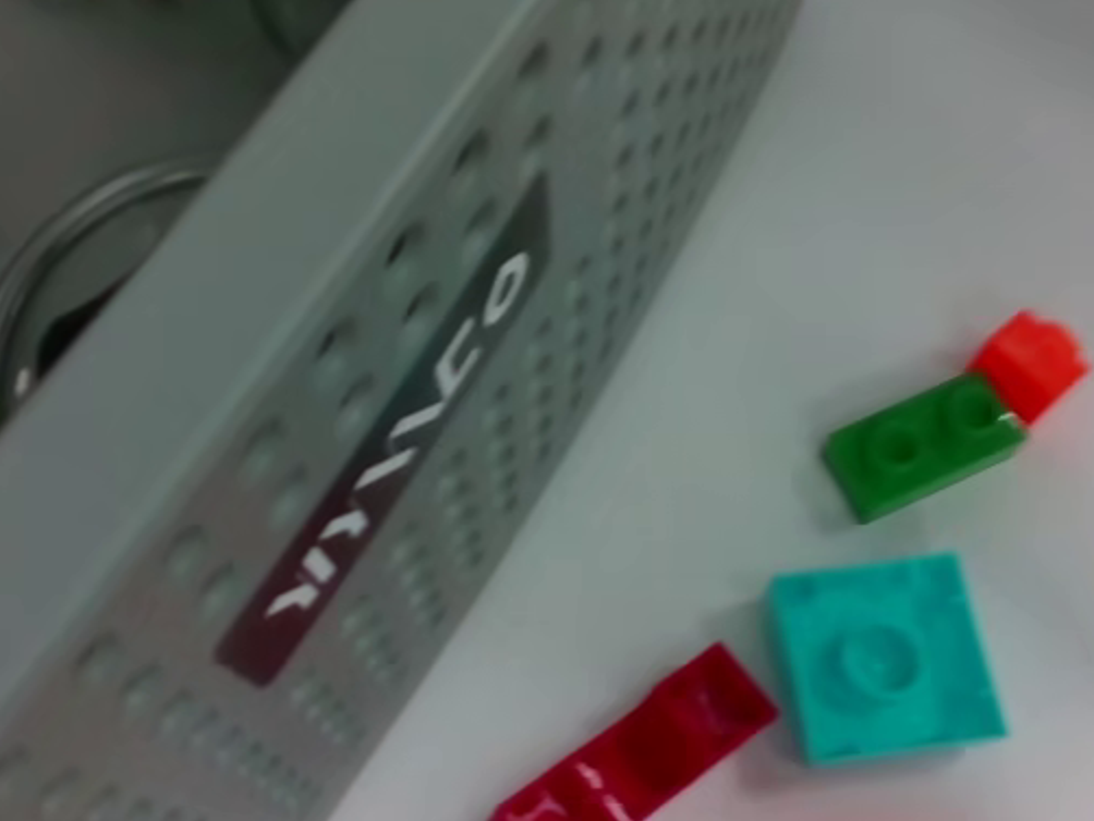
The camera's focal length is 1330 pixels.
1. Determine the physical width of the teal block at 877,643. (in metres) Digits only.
0.032
